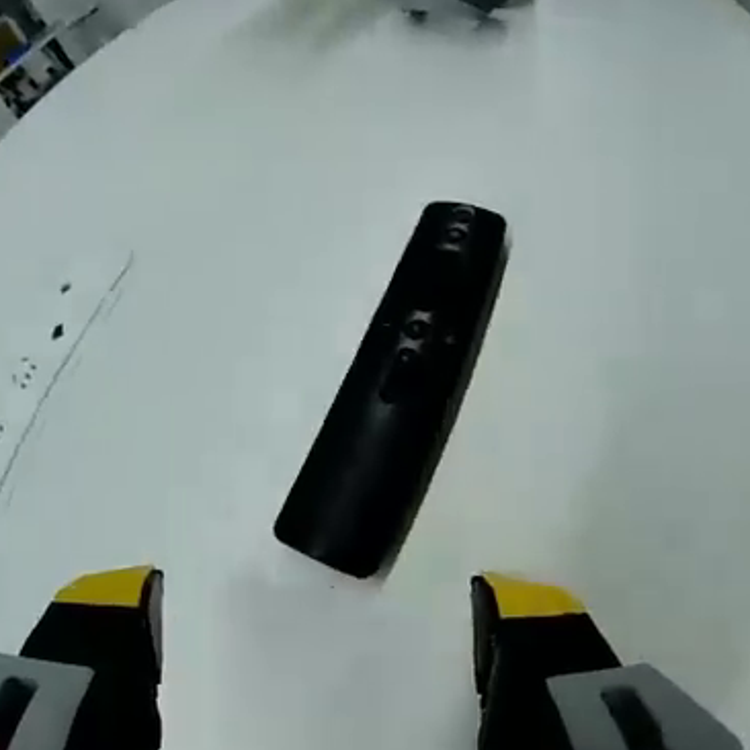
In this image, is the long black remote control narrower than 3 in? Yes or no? Yes
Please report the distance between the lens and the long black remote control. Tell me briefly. About 5.4 in from the camera.
